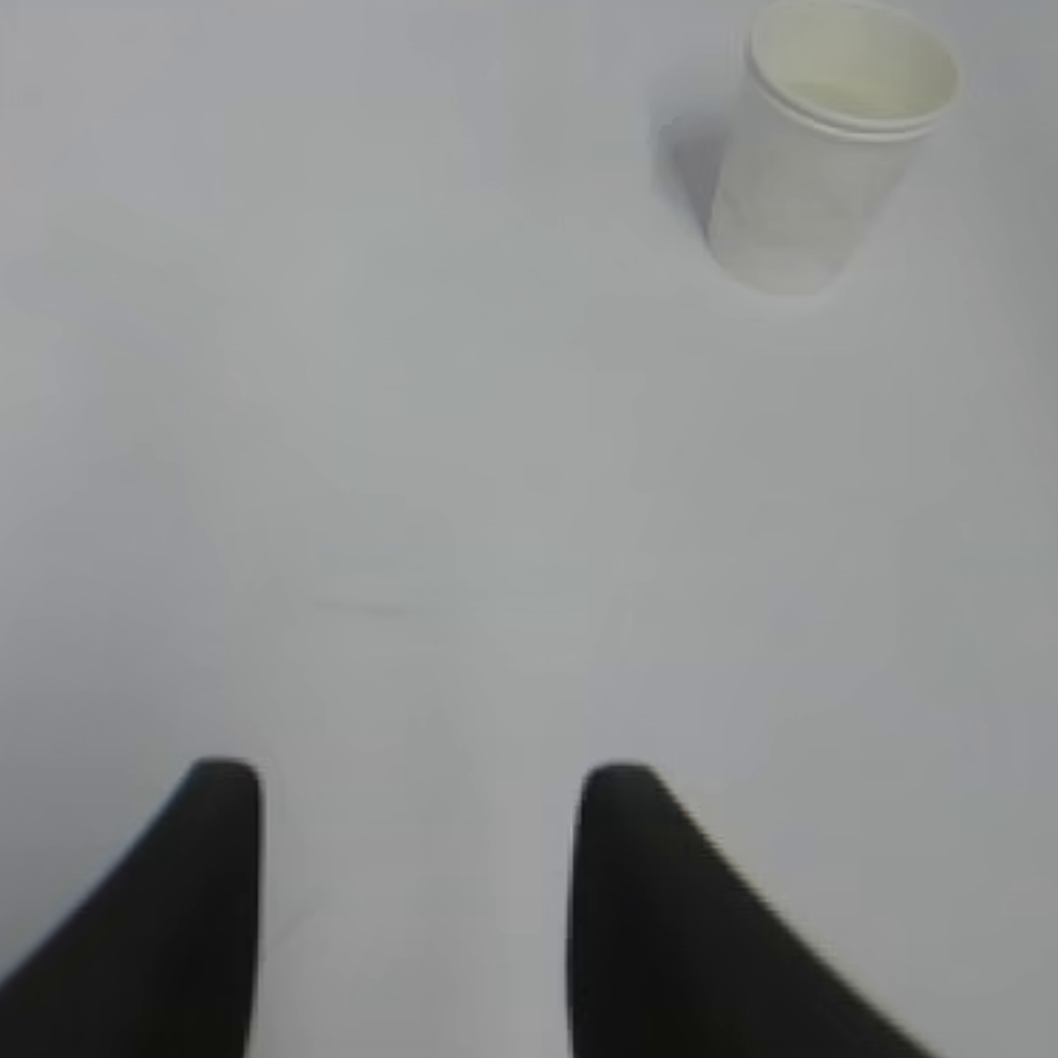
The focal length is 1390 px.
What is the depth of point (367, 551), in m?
0.421
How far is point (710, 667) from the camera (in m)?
0.407
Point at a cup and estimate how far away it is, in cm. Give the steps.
Pixel: (849, 80)
Opposite edges: (741, 92), (888, 188)
Apparent span = √((888 - 741)² + (188 - 92)²) = 176 px
True span ≈ 6.0 cm
Distance = focal length · true span / apparent span = 1390 · 6.0 / 176 = 47.4 cm
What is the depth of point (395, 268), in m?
0.500
